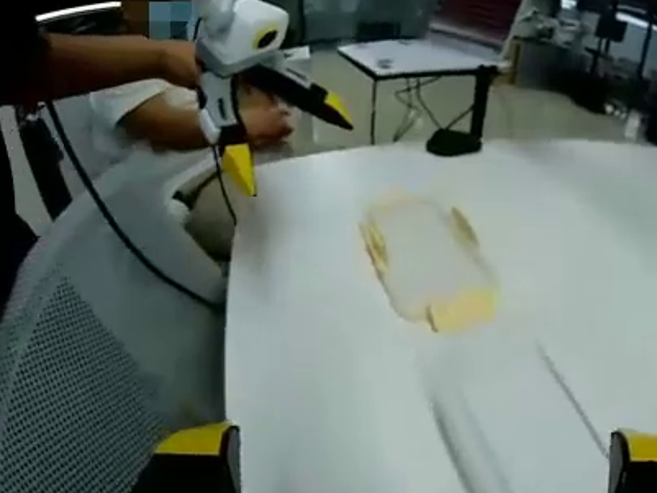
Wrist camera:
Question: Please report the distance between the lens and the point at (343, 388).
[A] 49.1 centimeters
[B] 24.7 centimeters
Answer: [B] 24.7 centimeters

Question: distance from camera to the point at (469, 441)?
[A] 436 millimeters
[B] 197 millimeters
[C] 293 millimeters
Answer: [B] 197 millimeters

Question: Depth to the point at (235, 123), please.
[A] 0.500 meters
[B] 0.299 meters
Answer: [B] 0.299 meters

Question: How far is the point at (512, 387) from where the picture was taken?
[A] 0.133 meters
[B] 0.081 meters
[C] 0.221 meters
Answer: [C] 0.221 meters

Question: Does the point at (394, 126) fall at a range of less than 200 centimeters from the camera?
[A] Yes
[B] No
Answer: [A] Yes

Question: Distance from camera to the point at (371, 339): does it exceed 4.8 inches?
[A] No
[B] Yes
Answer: [B] Yes

